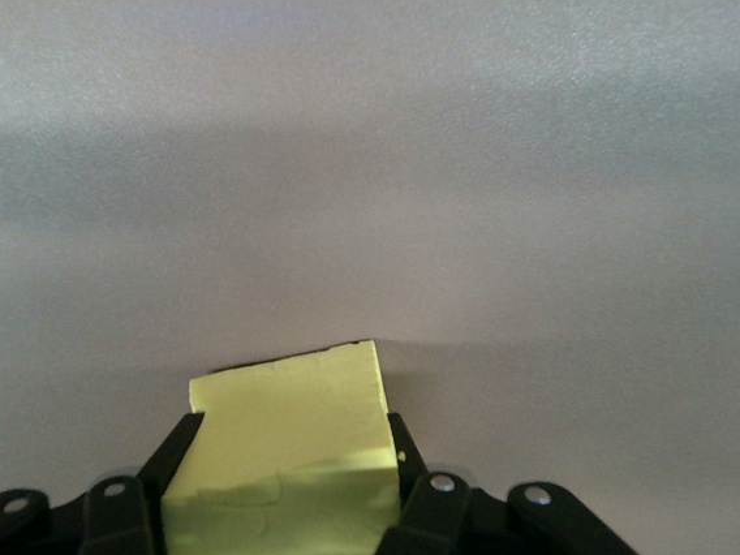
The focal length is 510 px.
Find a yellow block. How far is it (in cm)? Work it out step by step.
Location: (287, 474)
Endpoints: (186, 458), (394, 448)
Size in pixels = sqrt((394 - 186)^2 + (458 - 448)^2) = 208 px
Physical size ≈ 5.3 cm
Depth = focal length * physical size / size in pixels = 510 * 5.3 / 208 = 13.0 cm
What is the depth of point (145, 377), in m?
0.18
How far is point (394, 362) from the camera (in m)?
0.17
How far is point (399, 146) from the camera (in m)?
0.16
